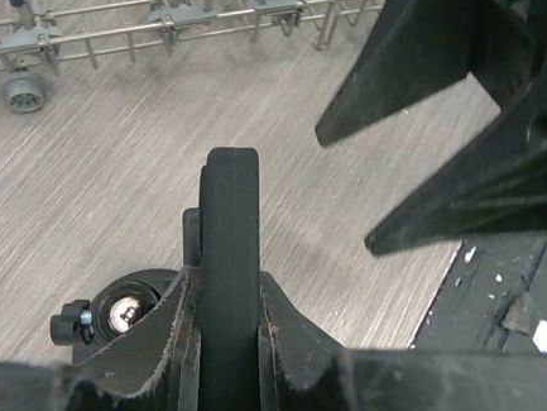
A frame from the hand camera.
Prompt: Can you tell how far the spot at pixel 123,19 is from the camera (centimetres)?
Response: 43.0 cm

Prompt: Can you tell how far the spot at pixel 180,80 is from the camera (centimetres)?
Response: 42.0 cm

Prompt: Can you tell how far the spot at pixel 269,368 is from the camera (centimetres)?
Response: 7.5 cm

